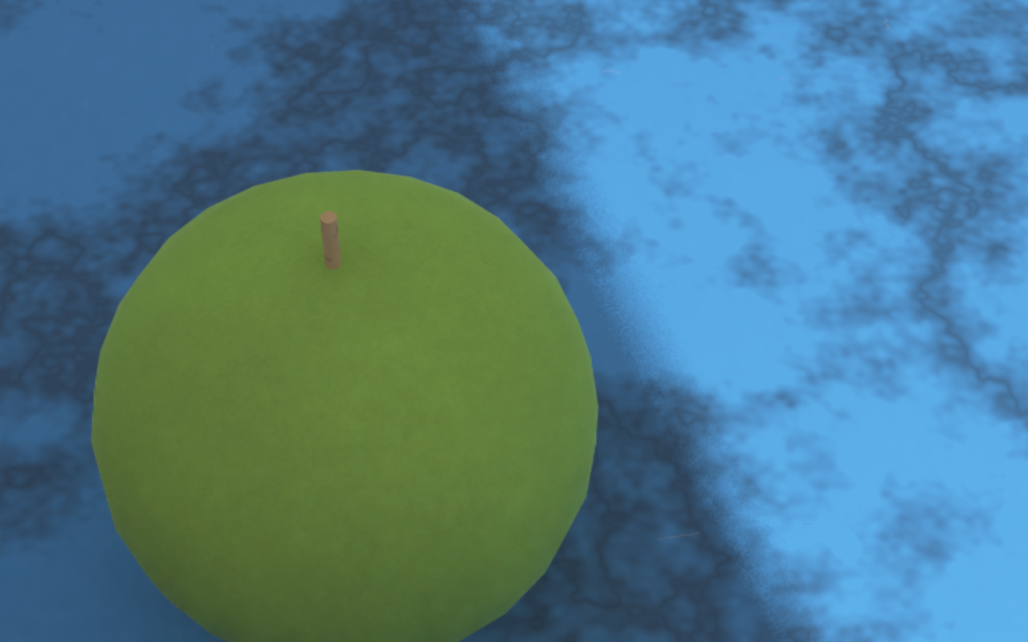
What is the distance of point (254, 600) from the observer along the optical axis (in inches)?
11.59

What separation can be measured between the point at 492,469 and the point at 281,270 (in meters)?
0.04

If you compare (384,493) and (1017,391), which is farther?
(1017,391)

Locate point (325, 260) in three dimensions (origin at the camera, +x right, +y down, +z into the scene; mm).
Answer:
(-28, -9, 294)

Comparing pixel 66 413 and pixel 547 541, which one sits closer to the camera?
pixel 547 541

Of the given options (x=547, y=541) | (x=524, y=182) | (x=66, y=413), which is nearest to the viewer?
(x=547, y=541)

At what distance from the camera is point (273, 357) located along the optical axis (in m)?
0.29

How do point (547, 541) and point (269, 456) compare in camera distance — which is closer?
point (269, 456)

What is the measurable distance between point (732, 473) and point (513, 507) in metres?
0.08

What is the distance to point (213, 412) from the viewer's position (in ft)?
0.94

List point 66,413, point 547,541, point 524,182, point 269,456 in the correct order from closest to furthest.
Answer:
point 269,456 < point 547,541 < point 66,413 < point 524,182

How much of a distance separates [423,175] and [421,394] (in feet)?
0.44

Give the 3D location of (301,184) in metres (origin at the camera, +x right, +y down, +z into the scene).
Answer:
(-0.034, -0.022, 0.313)

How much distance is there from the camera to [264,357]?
287mm

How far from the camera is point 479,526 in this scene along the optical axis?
0.29 m

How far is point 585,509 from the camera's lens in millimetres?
359

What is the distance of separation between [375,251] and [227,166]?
127 mm

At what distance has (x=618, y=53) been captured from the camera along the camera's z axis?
1.443ft

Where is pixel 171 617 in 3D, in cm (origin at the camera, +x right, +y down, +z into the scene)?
(-6.0, 5.2, 34.4)

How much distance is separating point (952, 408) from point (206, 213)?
150 mm

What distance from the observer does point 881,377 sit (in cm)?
38.0

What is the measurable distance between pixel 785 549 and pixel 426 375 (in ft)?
0.32

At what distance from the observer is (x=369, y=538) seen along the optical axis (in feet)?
0.94
